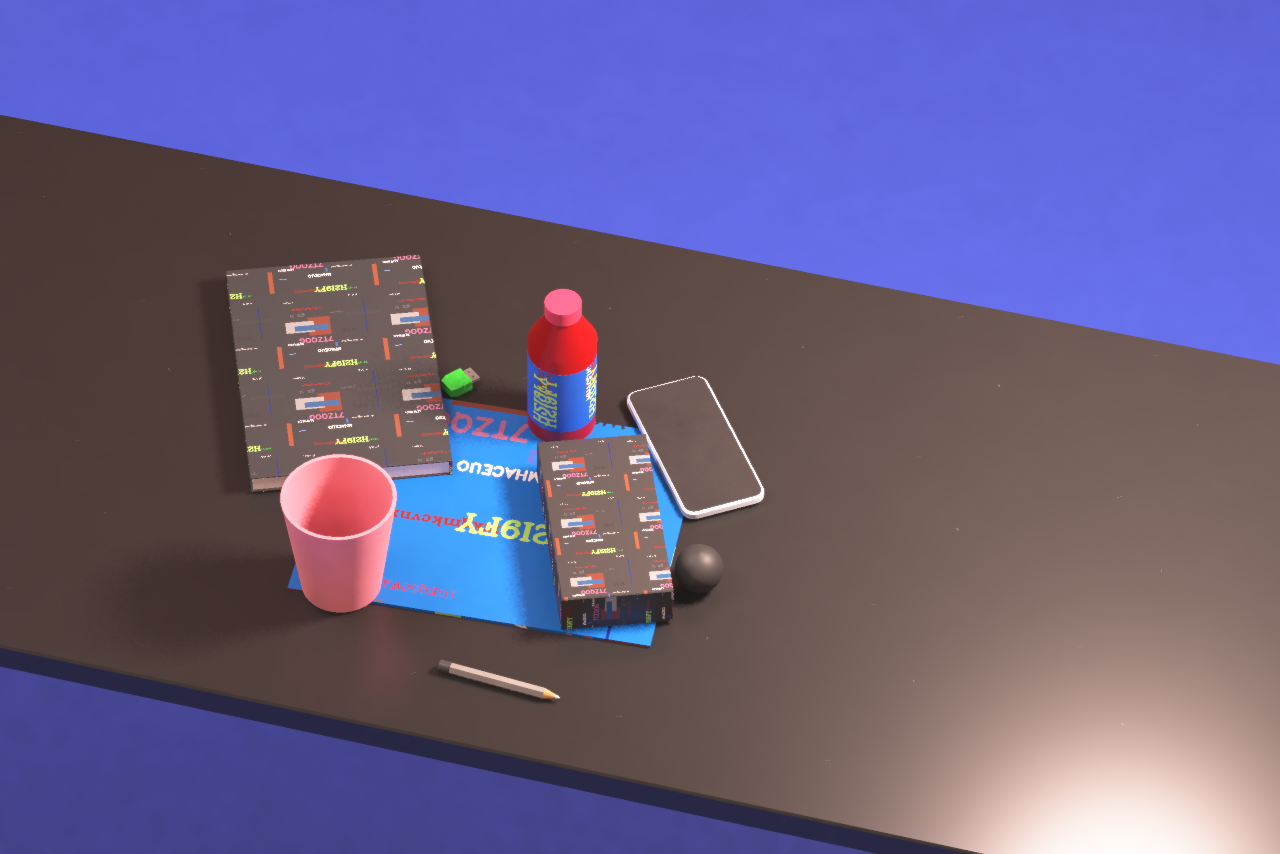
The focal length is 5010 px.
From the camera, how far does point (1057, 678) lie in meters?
3.979

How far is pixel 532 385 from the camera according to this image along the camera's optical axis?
410.7 centimetres

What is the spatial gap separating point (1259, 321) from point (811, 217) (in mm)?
487

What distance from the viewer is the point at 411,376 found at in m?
4.166

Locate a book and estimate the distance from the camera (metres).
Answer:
(338, 368), 4.171 metres

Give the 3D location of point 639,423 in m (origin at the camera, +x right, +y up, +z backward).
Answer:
(0.000, 0.003, -4.148)

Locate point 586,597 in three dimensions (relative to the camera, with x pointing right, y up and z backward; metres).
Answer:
(-0.042, -0.135, -3.975)

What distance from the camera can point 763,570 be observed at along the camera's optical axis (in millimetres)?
4052

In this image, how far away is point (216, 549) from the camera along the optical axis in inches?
159.65

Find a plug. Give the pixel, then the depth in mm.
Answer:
(459, 382), 4175 mm

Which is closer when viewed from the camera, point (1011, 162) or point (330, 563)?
point (330, 563)

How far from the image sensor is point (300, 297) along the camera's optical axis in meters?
4.227

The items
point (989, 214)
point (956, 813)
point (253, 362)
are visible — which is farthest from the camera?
point (989, 214)

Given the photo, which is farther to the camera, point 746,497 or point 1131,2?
point 1131,2

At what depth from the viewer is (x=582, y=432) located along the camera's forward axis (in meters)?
4.137

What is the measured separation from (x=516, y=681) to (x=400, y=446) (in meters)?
0.262

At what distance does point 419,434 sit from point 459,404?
0.203 feet

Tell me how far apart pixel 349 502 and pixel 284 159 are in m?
1.407

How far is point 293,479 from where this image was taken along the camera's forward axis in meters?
3.972
